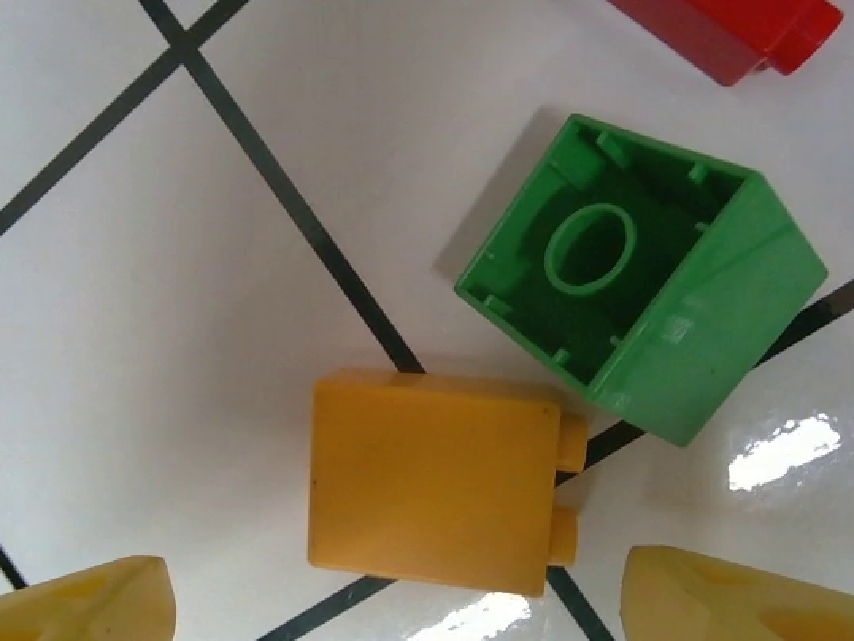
Suppose the camera faces due south. Is the orange brick at pixel (427, 486) on the east or west side of the red brick at pixel (707, 16)? Format: JSON

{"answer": "east"}

To set a cup down right next to the red brick at pixel (707, 16), which side of the image should it go on, right or left? Format: JSON

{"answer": "right"}

If you rotated this photo by 180 degrees, would the red brick at pixel (707, 16) be the lower of the two, compared with the orange brick at pixel (427, 486)? Format: JSON

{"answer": "yes"}

